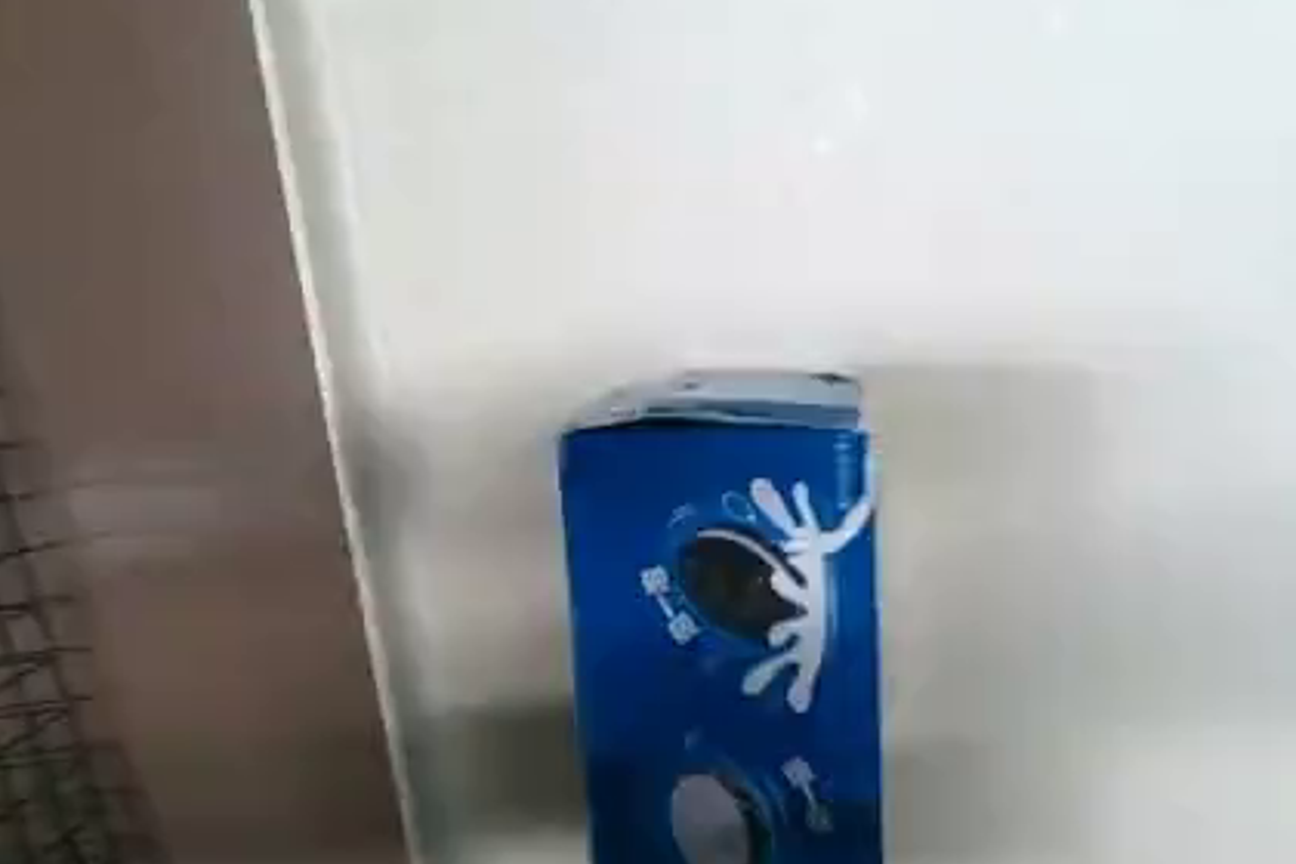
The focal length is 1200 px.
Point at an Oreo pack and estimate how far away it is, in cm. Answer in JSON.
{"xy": [732, 837], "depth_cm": 20.6}
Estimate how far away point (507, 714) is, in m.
0.278
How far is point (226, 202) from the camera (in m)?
0.259
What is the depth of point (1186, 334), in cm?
24.2
